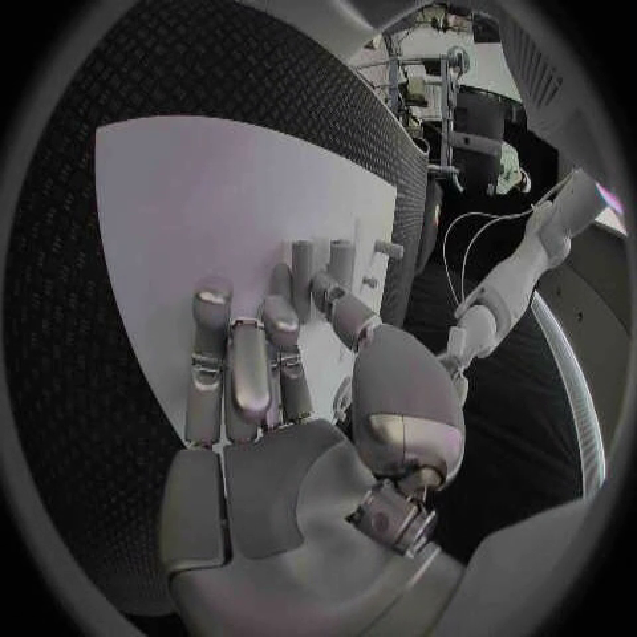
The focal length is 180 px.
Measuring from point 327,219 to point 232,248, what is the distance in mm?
93

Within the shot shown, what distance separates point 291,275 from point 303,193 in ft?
0.176

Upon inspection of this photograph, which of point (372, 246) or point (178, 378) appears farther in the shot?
point (372, 246)

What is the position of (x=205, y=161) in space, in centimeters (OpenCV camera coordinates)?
(-5.8, -6.7, 7.1)

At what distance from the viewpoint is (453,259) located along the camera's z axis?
2.115m

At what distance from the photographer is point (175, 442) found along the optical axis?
98 millimetres

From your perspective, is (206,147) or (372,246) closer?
(206,147)

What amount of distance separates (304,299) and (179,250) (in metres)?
0.090

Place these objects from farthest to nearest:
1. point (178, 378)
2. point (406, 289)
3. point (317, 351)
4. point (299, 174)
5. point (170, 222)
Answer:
point (406, 289)
point (317, 351)
point (299, 174)
point (178, 378)
point (170, 222)

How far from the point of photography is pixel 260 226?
4.31 inches

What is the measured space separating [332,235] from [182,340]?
146 millimetres

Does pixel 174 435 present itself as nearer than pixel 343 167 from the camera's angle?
Yes

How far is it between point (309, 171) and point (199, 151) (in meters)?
0.086

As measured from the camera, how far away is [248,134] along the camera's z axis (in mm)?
82

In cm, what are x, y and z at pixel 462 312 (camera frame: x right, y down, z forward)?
(32.1, -0.9, 30.6)

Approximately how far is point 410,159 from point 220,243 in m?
0.451

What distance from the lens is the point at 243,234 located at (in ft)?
0.335

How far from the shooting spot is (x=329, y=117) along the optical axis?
124mm

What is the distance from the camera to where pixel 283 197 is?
11.5 cm

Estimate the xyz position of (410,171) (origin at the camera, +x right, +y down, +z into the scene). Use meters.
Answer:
(0.234, -0.282, 0.338)

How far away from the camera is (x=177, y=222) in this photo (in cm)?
7.1

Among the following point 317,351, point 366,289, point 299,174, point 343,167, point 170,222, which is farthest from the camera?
point 366,289

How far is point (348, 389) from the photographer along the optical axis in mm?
315
